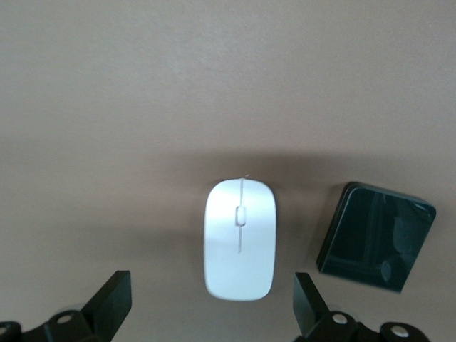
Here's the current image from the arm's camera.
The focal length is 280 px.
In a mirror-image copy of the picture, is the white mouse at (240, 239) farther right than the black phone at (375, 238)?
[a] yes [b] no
[a] yes
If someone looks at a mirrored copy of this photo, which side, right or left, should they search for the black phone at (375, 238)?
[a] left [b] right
[a] left
